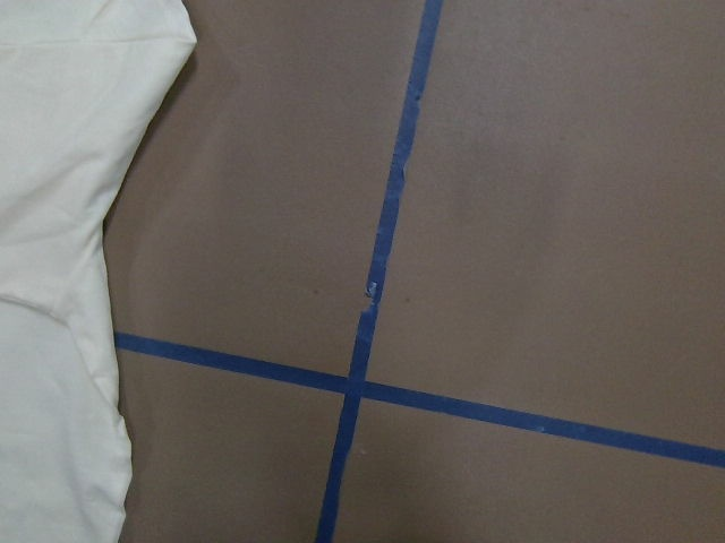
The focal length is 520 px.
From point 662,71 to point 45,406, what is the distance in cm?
41.7

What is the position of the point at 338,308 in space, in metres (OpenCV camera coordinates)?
(-0.015, 0.023, 0.312)

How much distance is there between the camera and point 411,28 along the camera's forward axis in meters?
0.31

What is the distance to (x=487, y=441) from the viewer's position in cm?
30.8

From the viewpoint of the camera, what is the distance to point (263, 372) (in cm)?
31.4

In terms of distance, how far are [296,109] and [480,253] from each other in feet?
0.46

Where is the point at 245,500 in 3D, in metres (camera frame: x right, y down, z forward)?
(-0.071, 0.139, 0.314)

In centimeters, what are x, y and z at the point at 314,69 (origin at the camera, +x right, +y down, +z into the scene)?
(-3.0, -11.9, 31.2)

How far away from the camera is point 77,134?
1.033 feet

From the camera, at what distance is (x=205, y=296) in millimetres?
316

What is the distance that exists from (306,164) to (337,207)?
32 millimetres

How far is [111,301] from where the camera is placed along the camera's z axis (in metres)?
0.32

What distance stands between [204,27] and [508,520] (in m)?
0.35

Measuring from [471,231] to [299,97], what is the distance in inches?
5.10

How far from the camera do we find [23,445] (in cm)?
31.9

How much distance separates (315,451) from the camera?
313 mm

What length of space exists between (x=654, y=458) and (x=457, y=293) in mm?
149

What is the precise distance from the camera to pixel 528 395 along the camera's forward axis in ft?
1.01
